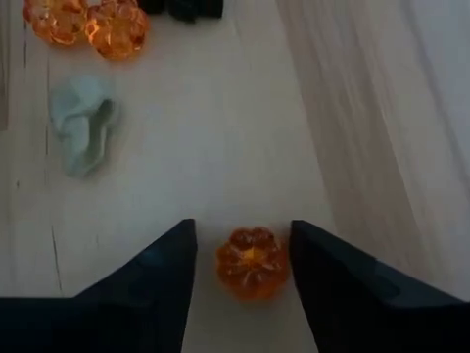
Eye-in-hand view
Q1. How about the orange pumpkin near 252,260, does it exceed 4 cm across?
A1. No

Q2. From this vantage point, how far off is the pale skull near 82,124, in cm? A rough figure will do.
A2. 10 cm

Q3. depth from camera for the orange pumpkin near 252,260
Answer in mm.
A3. 94 mm

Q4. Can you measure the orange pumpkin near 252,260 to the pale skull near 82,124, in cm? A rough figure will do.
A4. 7 cm

